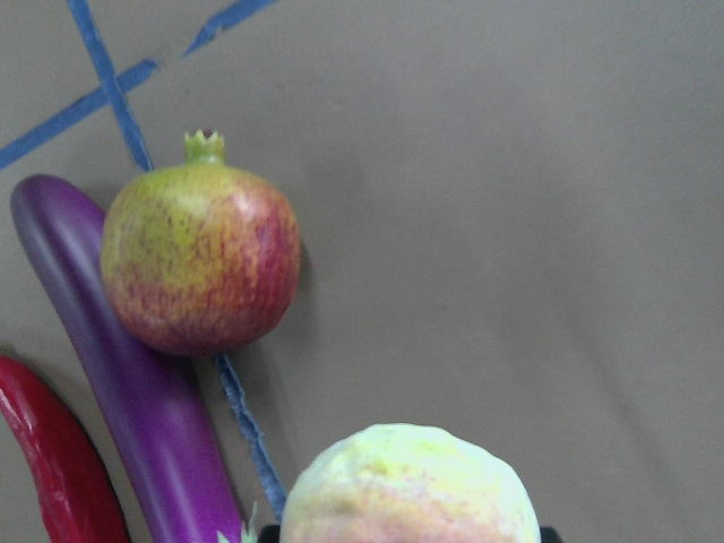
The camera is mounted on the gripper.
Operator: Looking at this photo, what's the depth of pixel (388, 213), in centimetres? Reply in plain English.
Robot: Pixel (388, 213) appears at a camera distance of 24 cm.
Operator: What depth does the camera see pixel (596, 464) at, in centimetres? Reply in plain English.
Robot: Looking through the camera, pixel (596, 464) is about 22 cm away.
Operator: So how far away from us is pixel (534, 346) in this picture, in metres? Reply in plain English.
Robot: Pixel (534, 346) has a depth from the camera of 0.22 m.
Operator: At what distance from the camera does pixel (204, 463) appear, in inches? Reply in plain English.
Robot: Measured from the camera, pixel (204, 463) is 9 in away.
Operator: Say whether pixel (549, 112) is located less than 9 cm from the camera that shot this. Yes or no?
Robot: no
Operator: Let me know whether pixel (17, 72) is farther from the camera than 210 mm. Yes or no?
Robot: yes
